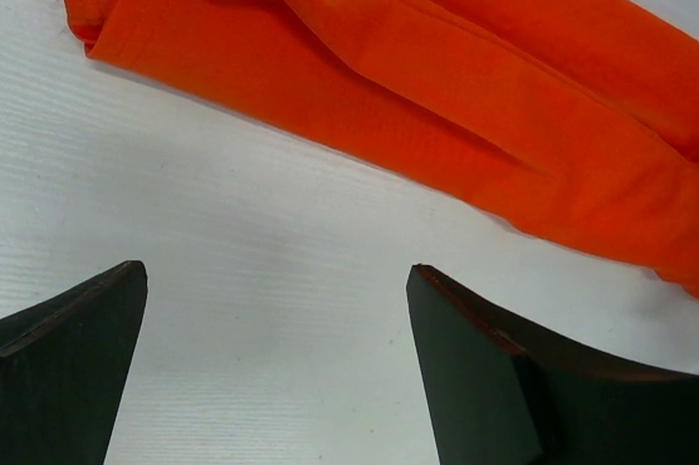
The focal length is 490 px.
Prompt: how far ahead of the gripper tips is the orange cloth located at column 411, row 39 along its axis
1: 4 cm
2: 7 cm
3: 21 cm
4: 12 cm
Response: 4

Prompt: sideways move needed to align with the orange cloth?
1: right by 6 cm
2: left by 6 cm
Response: 1

